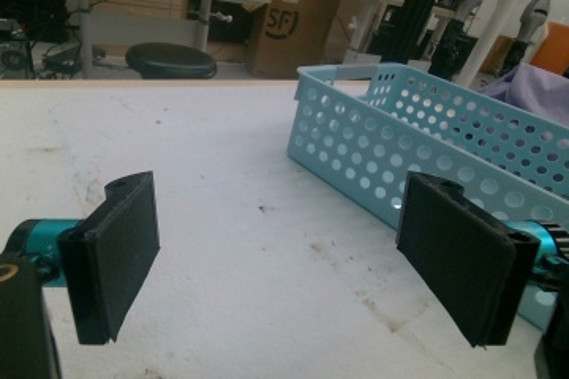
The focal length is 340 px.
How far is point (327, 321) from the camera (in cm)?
19.4
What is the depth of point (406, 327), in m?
0.202
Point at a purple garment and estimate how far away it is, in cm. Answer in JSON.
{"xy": [530, 89], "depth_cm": 43.0}
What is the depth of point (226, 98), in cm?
43.9
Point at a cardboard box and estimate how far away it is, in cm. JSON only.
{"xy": [291, 21], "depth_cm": 243.0}
